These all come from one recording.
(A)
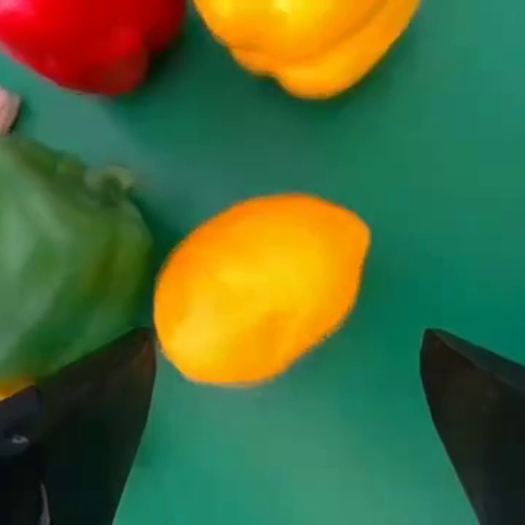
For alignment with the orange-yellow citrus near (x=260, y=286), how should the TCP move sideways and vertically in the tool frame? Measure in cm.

Correction is 0.7 cm to the left and 0.5 cm up.

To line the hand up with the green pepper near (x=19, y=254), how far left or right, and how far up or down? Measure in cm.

8.1 cm to the left and 1.0 cm up.

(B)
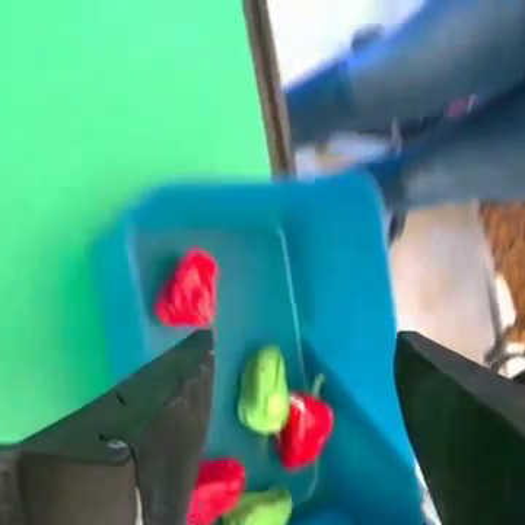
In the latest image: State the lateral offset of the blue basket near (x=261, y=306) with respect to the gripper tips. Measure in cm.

0.4 cm to the left to line up with the blue basket near (x=261, y=306).

